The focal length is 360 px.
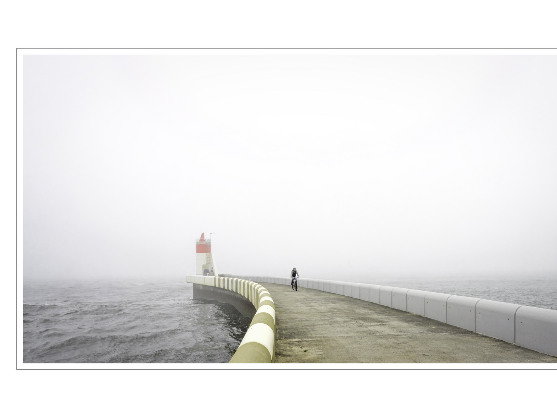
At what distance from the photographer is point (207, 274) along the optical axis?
4688 cm

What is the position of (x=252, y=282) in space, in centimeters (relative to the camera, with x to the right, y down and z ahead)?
(-152, 429, 2109)

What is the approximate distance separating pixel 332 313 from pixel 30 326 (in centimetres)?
3053

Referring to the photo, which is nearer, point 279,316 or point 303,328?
point 303,328

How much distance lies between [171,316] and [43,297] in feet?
173

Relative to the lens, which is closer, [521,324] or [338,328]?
[521,324]

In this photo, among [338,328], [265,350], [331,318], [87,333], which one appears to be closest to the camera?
[265,350]

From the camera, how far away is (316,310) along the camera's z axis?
12.4 meters

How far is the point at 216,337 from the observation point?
20.2m

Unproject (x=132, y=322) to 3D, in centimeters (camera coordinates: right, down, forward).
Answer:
(-1180, 927, 2998)

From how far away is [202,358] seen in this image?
51.9ft

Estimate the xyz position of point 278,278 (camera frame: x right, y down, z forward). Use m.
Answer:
(0.04, 6.15, 32.10)

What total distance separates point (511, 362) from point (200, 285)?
3815 centimetres

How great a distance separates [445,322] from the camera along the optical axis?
359 inches

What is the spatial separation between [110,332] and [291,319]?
2065cm

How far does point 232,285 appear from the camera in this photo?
89.3 feet

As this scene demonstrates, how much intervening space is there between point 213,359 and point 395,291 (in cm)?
815

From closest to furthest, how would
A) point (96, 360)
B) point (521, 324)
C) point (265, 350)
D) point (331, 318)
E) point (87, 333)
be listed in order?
point (265, 350), point (521, 324), point (331, 318), point (96, 360), point (87, 333)

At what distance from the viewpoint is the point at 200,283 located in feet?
133

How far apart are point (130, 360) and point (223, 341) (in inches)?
173

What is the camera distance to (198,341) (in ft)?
64.1

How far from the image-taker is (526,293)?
7012 centimetres

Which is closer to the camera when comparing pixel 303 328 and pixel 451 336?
pixel 451 336
